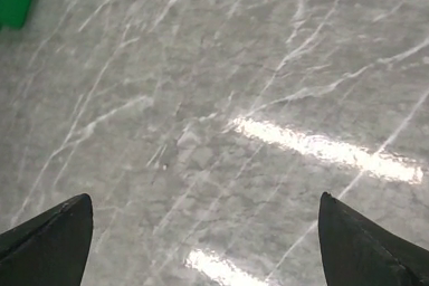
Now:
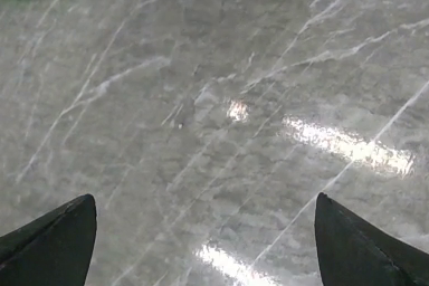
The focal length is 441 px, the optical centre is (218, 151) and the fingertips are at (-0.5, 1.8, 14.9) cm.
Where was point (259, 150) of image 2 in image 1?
[242, 191]
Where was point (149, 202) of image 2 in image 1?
[136, 246]
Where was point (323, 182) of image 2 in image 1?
[306, 225]
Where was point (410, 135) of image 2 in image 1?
[392, 174]
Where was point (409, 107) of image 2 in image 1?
[389, 145]
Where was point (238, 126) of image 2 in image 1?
[221, 167]
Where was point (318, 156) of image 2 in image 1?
[301, 198]
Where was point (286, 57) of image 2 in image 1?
[265, 95]
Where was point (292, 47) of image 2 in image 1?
[270, 84]
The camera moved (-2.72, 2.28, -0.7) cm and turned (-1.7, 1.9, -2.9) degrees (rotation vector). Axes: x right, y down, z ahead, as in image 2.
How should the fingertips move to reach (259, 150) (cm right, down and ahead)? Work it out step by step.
Match in image 1: (242, 191)
Lens distortion: small
With the camera's turn undone = (242, 191) rotated by (1.7, -1.9, 2.9) degrees = (226, 179)
Parallax in x = 226 - 259 = -33 px
Pixels from centre = 226 - 218 = 8 px
Depth = (focal length · move right - pixels from centre · move ahead) / parallax = (441 · (-2.72) - 8 · (-0.7)) / (-33) = (-1199.52 - (-5.6)) / (-33) = -1193.92 / (-33) = 36.2 cm
Right of the camera = (x - centre x) · depth / focal length = (259 - 218) · 36.2 / 441 = 3.4 cm
Down from the camera = (y - centre y) · depth / focal length = (150 - 151) · 36.2 / 441 = -0.1 cm
From the fingertips = (right, down, depth) - fingertips = (3.4, -0.1, 36.2) - (-0.5, 1.8, 14.9) = (3.9, -1.9, 21.3) cm
Between the fingers? no
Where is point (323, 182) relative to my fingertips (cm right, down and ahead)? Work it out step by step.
Match in image 1: (306, 225)
Lens distortion: small
With the camera's turn undone = (306, 225) rotated by (1.7, -1.9, 2.9) degrees = (287, 215)
Parallax in x = 287 - 323 = -36 px
Pixels from centre = 287 - 218 = 69 px
Depth = (focal length · move right - pixels from centre · move ahead) / parallax = (441 · (-2.72) - 69 · (-0.7)) / (-36) = (-1199.52 - (-48.3)) / (-36) = -1151.22 / (-36) = 32.0 cm
Right of the camera = (x - centre x) · depth / focal length = (323 - 218) · 32.0 / 441 = 7.6 cm
Down from the camera = (y - centre y) · depth / focal length = (182 - 151) · 32.0 / 441 = 2.2 cm
From the fingertips = (right, down, depth) - fingertips = (7.6, 2.2, 32.0) - (-0.5, 1.8, 14.9) = (8.1, 0.4, 17.1) cm
Between the fingers? no
